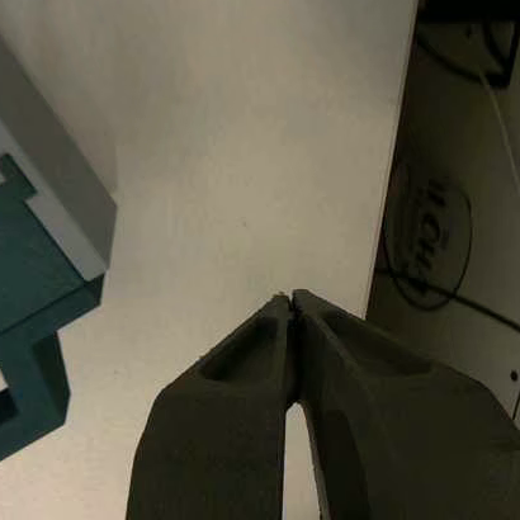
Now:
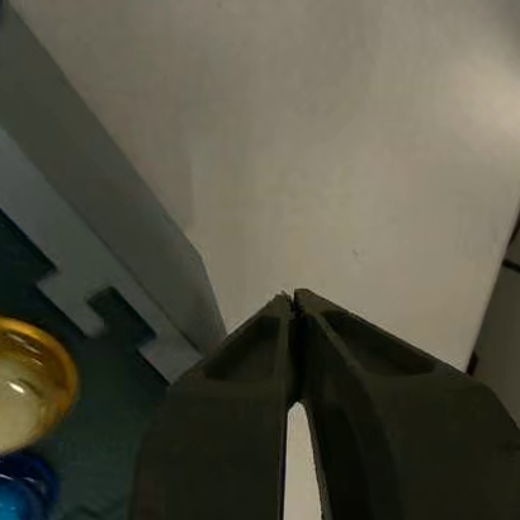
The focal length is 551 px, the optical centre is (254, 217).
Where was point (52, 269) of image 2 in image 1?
out of view
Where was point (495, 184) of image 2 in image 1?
[357, 177]
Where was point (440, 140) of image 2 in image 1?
[305, 137]
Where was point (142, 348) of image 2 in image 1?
[28, 201]
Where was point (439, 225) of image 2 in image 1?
[314, 208]
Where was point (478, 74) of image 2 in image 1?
[328, 89]
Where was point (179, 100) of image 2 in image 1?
[103, 94]
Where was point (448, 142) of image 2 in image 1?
[311, 140]
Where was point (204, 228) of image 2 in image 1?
[124, 192]
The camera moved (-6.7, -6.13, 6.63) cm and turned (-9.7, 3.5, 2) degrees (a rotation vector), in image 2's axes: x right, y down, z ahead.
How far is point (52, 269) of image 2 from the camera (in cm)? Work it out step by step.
Match in image 1: out of view, so can't triangulate
Depth ≈ 10.0 cm
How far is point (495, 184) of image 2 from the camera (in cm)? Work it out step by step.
Match in image 1: (357, 177)
Lens distortion: small
Corrected for the turn = (357, 177) rotated by (9.7, -3.5, -2) degrees = (322, 79)
Parallax in x = 322 − 495 = -173 px
Pixels from centre = 322 − 254 = 68 px
Depth = (focal length × move right − pixels from centre × move ahead) / parallax = (551 × (-6.7) − 68 × 6.63) / (-173) = (-3691.7 − 450.84) / (-173) = -4142.54 / (-173) = 23.9 cm
